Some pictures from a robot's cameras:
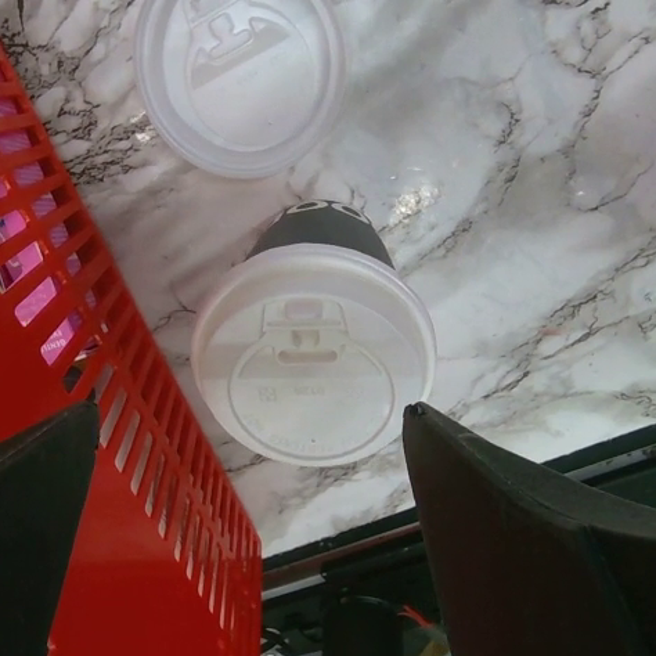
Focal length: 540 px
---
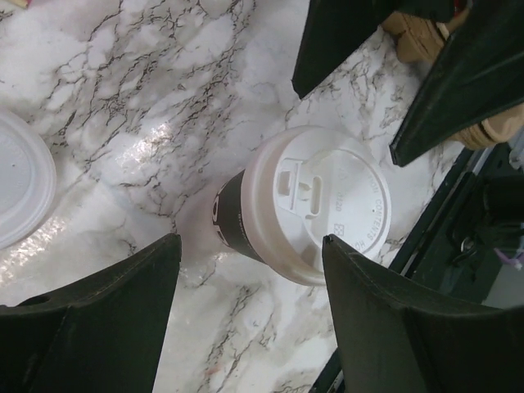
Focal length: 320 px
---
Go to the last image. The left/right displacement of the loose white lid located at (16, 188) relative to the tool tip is 6 inches to the left.
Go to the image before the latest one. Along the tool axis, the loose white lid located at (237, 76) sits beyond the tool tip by 7 inches.
